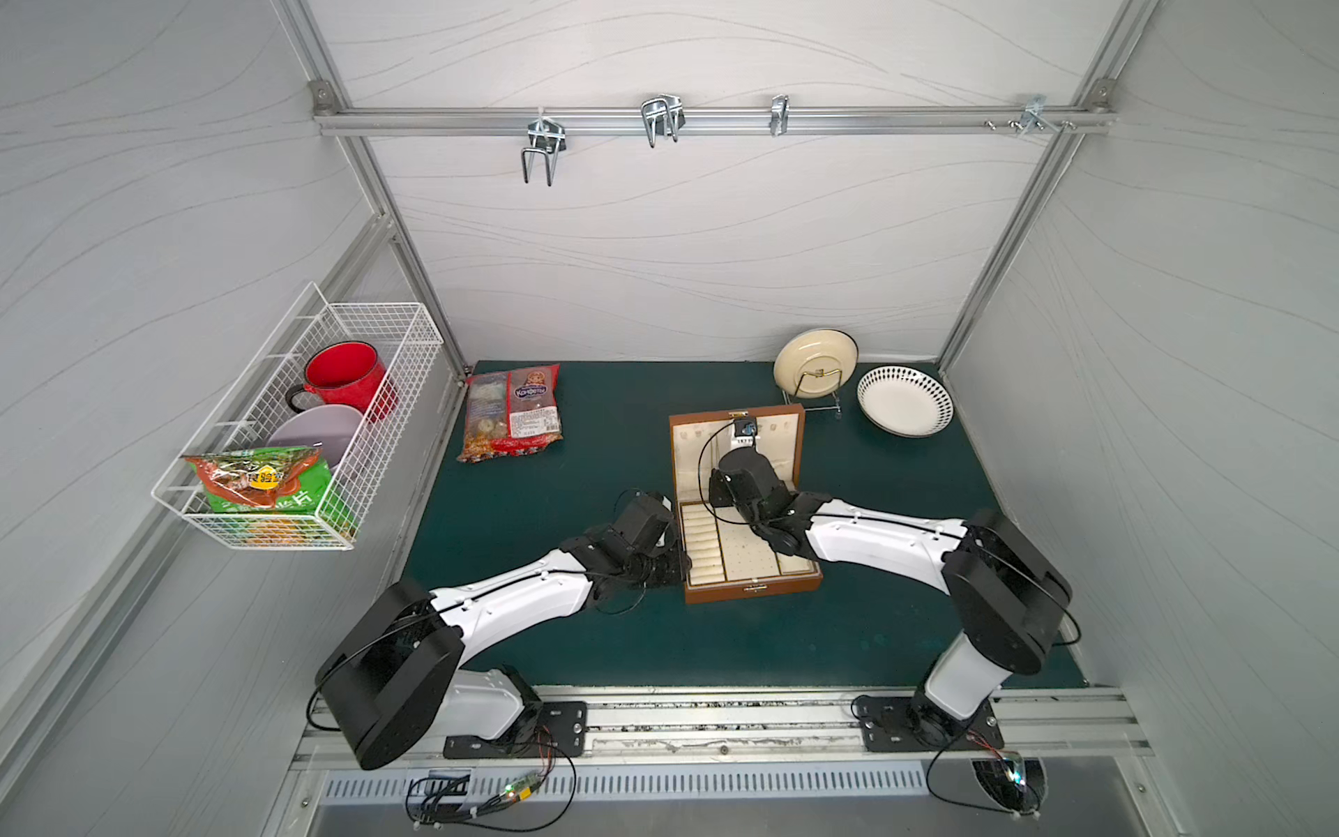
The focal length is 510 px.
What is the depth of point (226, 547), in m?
0.590
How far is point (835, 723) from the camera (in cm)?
76.5
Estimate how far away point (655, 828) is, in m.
0.680
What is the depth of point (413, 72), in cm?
79.3
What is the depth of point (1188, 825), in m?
0.686
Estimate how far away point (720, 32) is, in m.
0.745
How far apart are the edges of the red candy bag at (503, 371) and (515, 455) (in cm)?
20.3
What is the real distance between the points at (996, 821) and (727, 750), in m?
0.372
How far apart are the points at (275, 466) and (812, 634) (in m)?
0.786
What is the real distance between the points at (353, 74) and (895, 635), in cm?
124.2
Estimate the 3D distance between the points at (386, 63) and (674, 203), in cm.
49.3
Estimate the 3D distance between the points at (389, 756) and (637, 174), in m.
0.881
